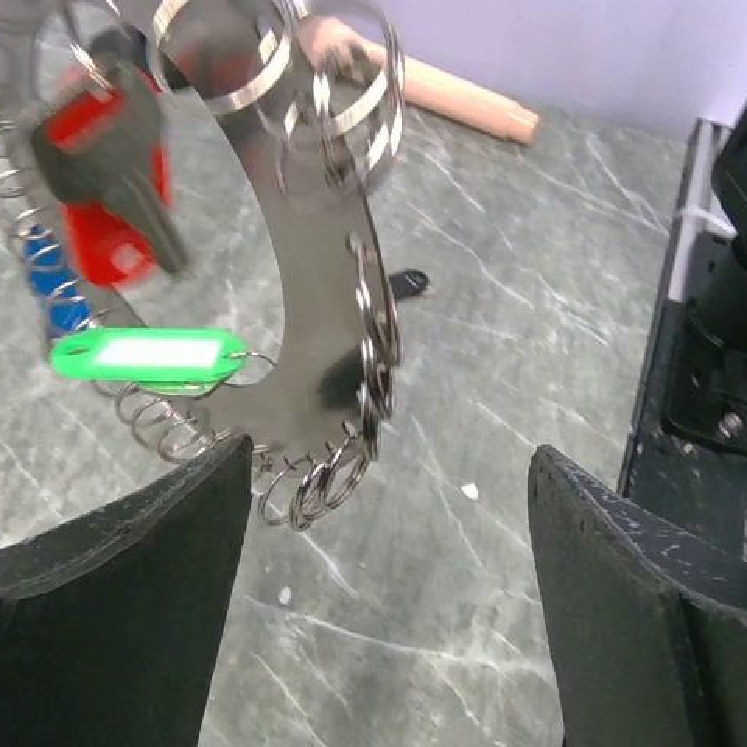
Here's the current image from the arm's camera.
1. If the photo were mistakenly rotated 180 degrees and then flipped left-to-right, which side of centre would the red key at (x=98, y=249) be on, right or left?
Left.
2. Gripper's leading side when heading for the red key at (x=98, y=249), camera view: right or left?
Left.
